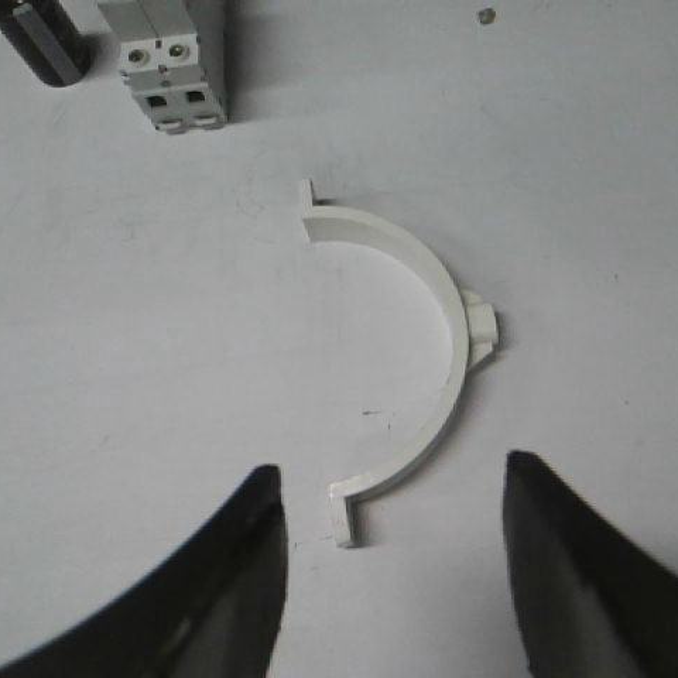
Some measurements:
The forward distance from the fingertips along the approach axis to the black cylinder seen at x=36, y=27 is 24 centimeters.
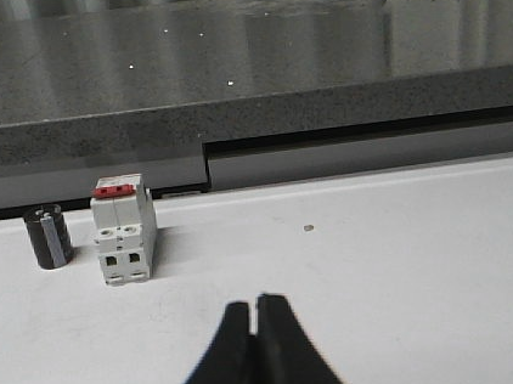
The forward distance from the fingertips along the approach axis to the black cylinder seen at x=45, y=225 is 33 centimeters.
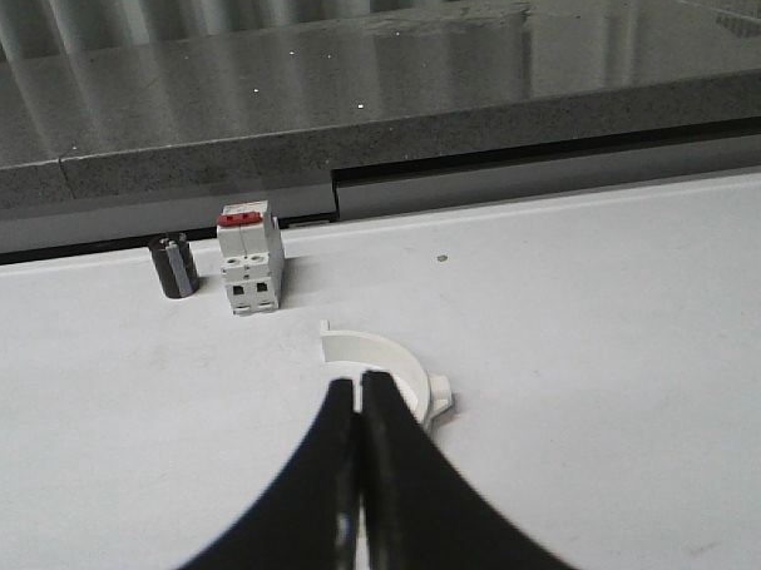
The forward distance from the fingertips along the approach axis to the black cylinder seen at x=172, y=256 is 35 centimeters.
